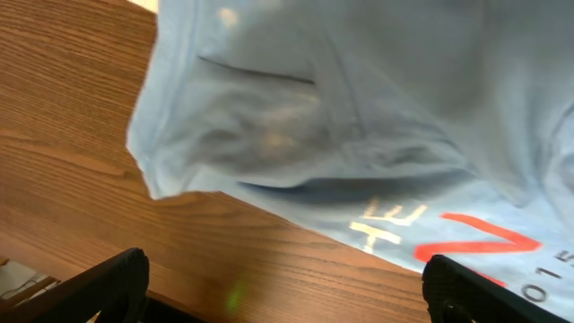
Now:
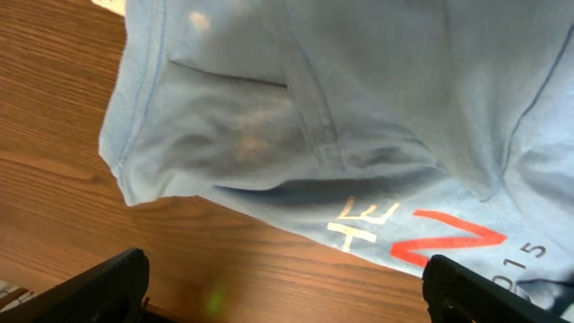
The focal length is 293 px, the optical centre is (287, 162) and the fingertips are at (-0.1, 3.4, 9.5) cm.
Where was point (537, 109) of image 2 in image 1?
out of view
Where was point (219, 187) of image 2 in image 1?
[242, 184]
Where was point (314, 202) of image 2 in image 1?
[338, 201]
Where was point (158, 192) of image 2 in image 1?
[182, 186]
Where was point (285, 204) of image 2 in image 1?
[308, 202]
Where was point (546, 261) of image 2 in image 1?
out of view
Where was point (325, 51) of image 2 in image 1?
[355, 48]
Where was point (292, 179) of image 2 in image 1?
[316, 177]
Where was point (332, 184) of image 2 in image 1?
[356, 183]
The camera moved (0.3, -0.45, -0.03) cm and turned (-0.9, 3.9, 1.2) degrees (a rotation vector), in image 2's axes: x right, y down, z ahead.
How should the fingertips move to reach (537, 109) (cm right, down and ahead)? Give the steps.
Match in image 1: out of view, so can't triangulate
Depth ~ 12.6 cm
Right of the camera ~ 10.9 cm
Down from the camera ~ -2.3 cm
Offset = (right, down, depth) - fingertips = (10.9, -2.3, 12.6) - (-0.1, 3.4, 9.5) = (11.0, -5.7, 3.1) cm
If I closed now, would that point be between the fingertips? no
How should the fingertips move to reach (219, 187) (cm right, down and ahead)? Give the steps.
Match in image 1: (242, 184)
Lens distortion: small
Without the rotation = (242, 184) rotated by (0.9, -3.9, -1.2) degrees = (222, 181)
Disparity in y = 181 - 187 = -6 px, too small to triangulate
Depth ~ 19.1 cm
Right of the camera = (x - centre x) * depth / focal length = (219 - 287) * 19.1 / 293 = -4.4 cm
Down from the camera = (y - centre y) * depth / focal length = (187 - 162) * 19.1 / 293 = 1.6 cm
Offset = (right, down, depth) - fingertips = (-4.4, 1.6, 19.1) - (-0.1, 3.4, 9.5) = (-4.3, -1.8, 9.6) cm
If I closed now, would that point be between the fingertips? no
